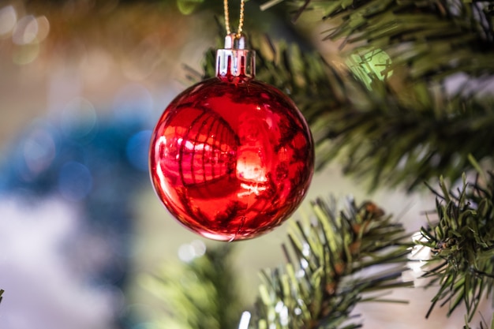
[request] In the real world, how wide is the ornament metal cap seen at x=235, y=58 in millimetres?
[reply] around 15 mm
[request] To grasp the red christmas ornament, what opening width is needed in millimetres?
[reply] around 59 mm
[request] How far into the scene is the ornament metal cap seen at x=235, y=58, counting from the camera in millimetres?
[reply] around 330 mm
